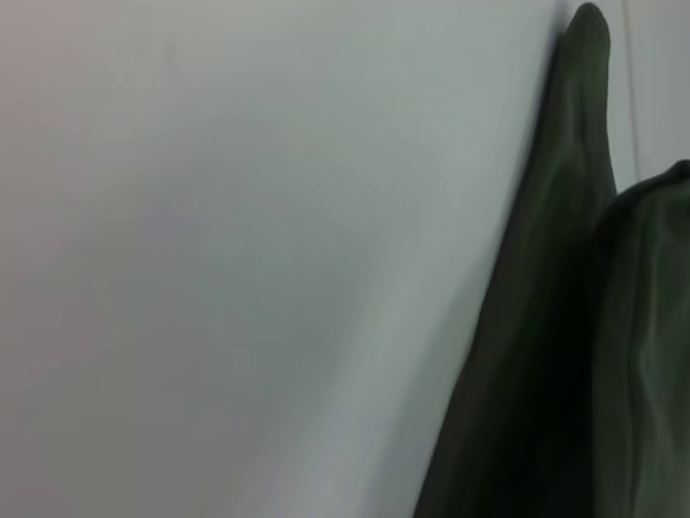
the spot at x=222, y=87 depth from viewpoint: 13.2 centimetres
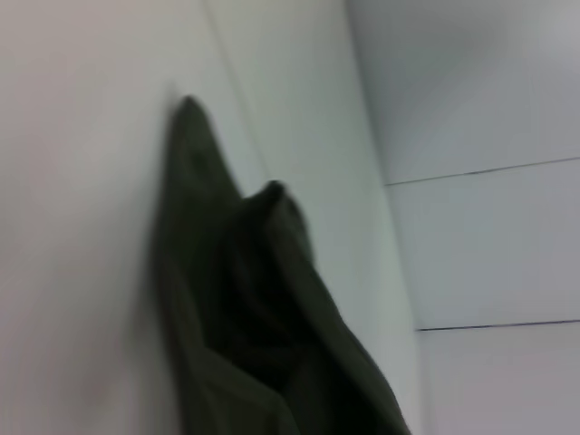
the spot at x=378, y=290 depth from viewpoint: 76.1 centimetres
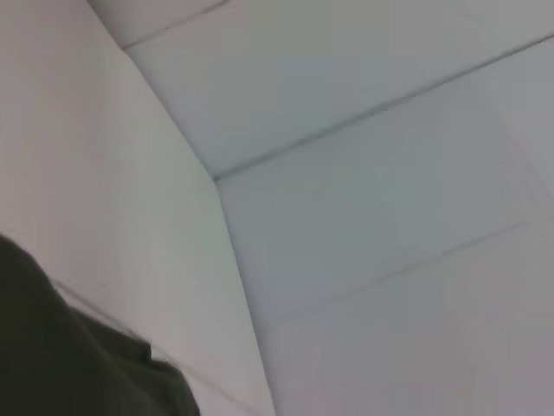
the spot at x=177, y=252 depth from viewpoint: 72.4 centimetres
